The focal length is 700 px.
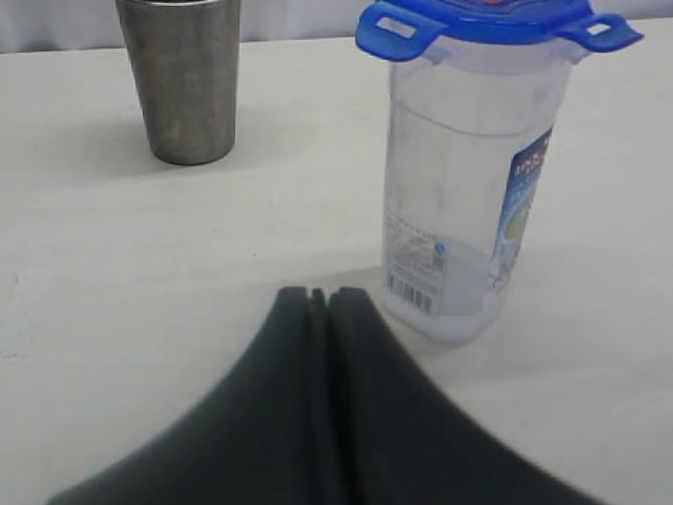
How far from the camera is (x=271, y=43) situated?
0.679m

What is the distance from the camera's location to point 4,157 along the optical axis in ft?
1.651

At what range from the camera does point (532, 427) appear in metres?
0.339

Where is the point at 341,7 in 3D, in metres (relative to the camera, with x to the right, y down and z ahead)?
(0.005, -0.241, 0.675)

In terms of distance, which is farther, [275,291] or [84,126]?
[84,126]

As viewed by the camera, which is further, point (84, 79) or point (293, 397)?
point (84, 79)

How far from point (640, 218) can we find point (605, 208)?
23 millimetres

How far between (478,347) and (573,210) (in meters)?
0.152

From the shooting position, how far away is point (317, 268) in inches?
16.51

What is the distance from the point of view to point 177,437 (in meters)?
0.072

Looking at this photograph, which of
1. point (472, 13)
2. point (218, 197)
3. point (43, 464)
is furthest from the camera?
point (218, 197)

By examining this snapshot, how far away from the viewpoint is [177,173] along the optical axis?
49.5 centimetres

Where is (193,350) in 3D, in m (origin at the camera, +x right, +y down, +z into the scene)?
(-0.074, 0.050, 0.369)

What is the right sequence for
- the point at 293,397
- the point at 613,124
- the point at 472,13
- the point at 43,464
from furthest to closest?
the point at 613,124 > the point at 43,464 > the point at 472,13 > the point at 293,397

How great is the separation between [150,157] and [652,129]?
0.398 meters

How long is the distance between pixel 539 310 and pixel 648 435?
86 millimetres

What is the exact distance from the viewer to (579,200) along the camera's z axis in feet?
1.588

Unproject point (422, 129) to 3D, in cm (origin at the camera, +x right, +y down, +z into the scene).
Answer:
(3.8, -5.4, 30.5)

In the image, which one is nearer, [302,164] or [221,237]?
[221,237]

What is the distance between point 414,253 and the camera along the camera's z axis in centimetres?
35.7

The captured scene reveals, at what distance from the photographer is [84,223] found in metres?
0.447

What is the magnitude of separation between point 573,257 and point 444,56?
0.209 meters
